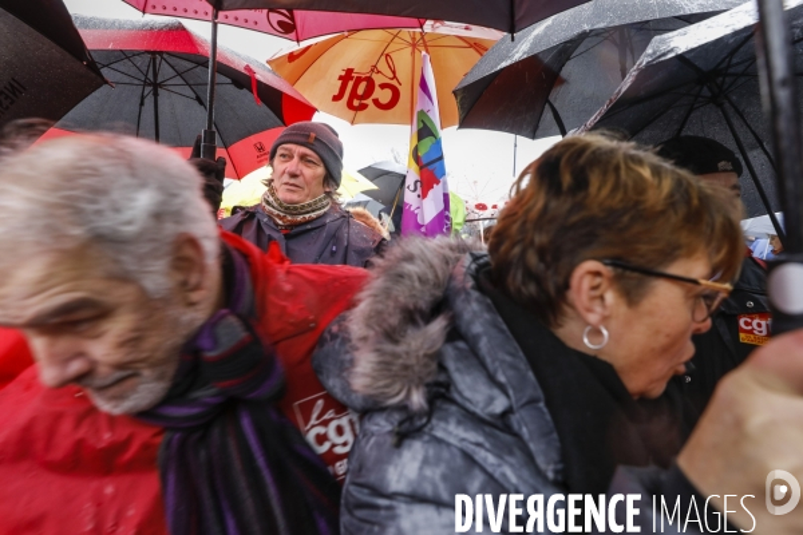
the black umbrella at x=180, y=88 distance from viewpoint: 3.41 meters
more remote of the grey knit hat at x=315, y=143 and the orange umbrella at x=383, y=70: The orange umbrella
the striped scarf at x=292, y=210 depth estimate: 2.57 meters
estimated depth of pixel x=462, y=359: 1.39 meters
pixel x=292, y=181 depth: 2.62 meters
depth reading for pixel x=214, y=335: 1.42 meters
